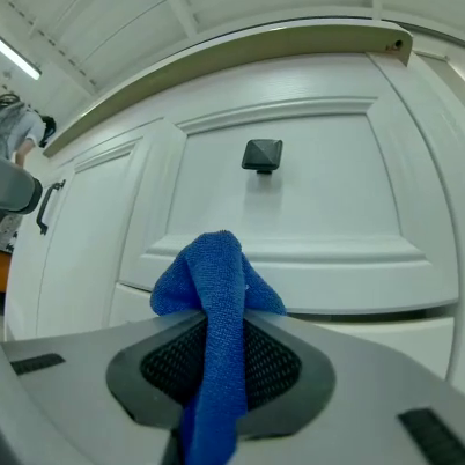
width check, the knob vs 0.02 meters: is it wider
yes
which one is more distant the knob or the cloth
The knob.
